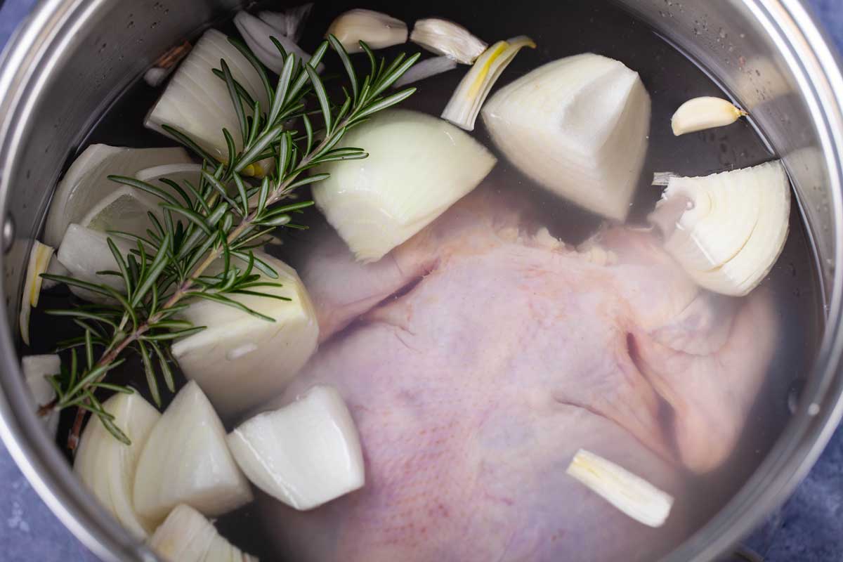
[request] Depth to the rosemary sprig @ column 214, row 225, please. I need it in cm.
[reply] 34.3 cm.
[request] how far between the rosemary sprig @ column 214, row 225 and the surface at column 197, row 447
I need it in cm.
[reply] 7.2 cm.
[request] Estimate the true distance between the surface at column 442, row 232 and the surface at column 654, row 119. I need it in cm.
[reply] 8.8 cm.
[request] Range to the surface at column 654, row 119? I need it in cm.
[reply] 40.2 cm.
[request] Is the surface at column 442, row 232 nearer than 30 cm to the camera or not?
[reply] No.
